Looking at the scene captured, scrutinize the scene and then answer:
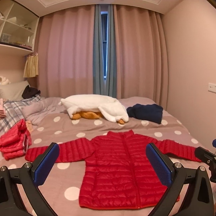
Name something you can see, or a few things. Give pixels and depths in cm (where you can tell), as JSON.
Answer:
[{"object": "folded red jacket", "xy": [14, 140]}, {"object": "folded navy garment", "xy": [146, 113], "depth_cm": 85.6}, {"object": "white fleece", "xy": [95, 106], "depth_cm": 88.5}, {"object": "polka-dot blanket", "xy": [70, 128], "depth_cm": 80.0}, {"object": "red quilted puffer jacket", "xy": [120, 168], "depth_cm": 39.9}]

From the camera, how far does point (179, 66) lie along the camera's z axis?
118.2cm

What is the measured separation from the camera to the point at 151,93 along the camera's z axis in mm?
1579

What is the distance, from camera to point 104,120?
857 mm

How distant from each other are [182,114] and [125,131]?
3.568 feet

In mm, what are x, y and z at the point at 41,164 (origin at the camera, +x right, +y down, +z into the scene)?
(-57, 48, 64)

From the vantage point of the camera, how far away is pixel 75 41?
1.341 m

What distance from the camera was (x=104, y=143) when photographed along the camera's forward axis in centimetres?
59.3

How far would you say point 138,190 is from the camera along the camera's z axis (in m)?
0.262

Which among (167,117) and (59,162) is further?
(167,117)

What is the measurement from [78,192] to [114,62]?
1541 millimetres

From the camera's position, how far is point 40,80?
1.455 m

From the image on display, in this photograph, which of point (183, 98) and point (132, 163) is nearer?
point (132, 163)

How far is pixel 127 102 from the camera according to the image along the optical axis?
1316 millimetres

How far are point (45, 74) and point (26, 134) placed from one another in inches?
48.40

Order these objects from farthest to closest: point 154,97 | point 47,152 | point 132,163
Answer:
point 154,97, point 132,163, point 47,152

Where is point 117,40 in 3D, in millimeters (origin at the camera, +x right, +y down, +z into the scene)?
(165, -1036, 1320)

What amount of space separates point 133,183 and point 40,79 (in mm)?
1873
